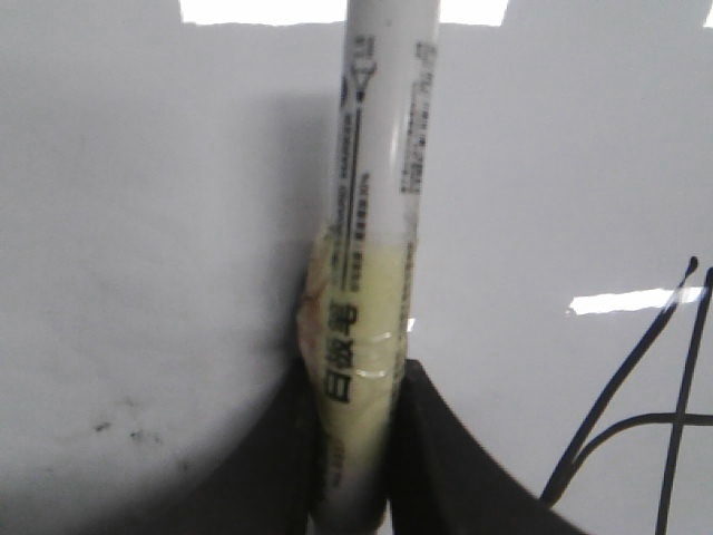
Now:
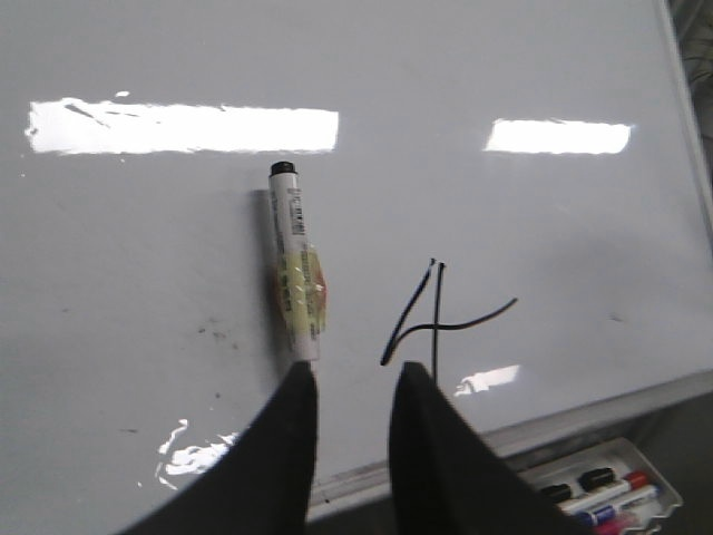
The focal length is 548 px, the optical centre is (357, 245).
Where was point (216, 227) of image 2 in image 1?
[193, 137]
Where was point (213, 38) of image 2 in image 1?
out of view
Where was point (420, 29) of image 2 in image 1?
out of view
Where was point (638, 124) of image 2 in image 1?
out of view
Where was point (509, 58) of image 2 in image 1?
out of view
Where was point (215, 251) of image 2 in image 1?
[185, 201]
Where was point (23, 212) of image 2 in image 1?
out of view
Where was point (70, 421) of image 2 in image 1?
out of view
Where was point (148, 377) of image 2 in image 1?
out of view
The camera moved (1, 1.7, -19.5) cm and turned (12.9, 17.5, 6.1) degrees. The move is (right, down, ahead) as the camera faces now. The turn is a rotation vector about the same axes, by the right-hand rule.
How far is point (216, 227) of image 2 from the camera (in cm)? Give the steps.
In image 1: (193, 137)
Lens distortion: small
Corrected for the turn = (193, 137) rotated by (-12.9, -17.5, -6.1) degrees = (-16, 286)
Disparity in x = -16 - 216 = -232 px
Pixels from centre = -16 - 357 = -373 px
Depth = (focal length × move right - pixels from centre × move ahead) / disparity = (548 × 1 - (-373) × (-19.5)) / (-232) = (548 - 7273.5) / (-232) = -6725.5 / (-232) = 29.0 cm
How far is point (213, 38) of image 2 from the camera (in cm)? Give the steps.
In image 1: out of view, so can't triangulate
Depth by eye ≈ 31.0 cm
